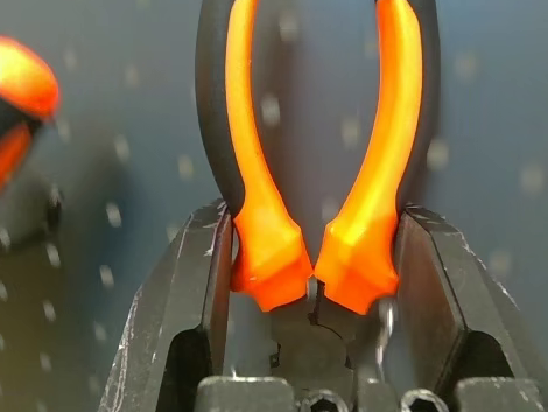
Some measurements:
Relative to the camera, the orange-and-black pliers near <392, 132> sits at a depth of 12.1 centimetres.
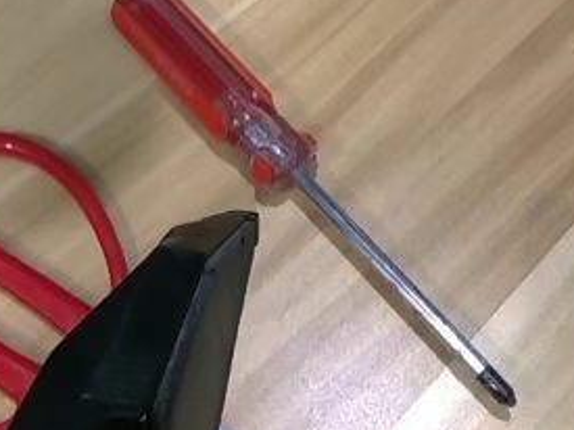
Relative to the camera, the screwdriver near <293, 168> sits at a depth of 26.2 centimetres.
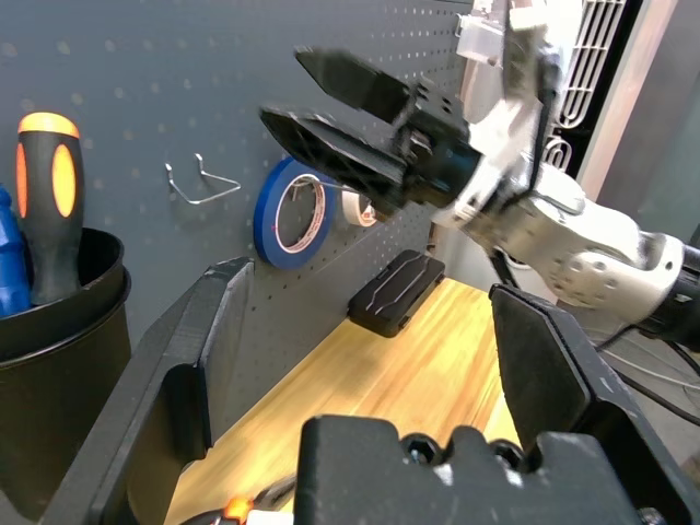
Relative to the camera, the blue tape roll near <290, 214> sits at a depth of 43.1 centimetres.
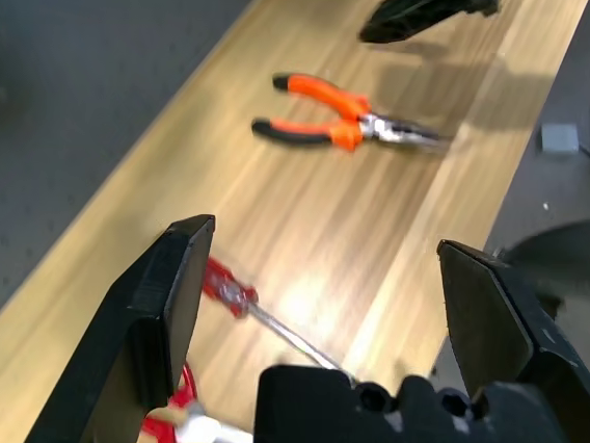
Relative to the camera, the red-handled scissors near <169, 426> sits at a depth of 26.9 centimetres.
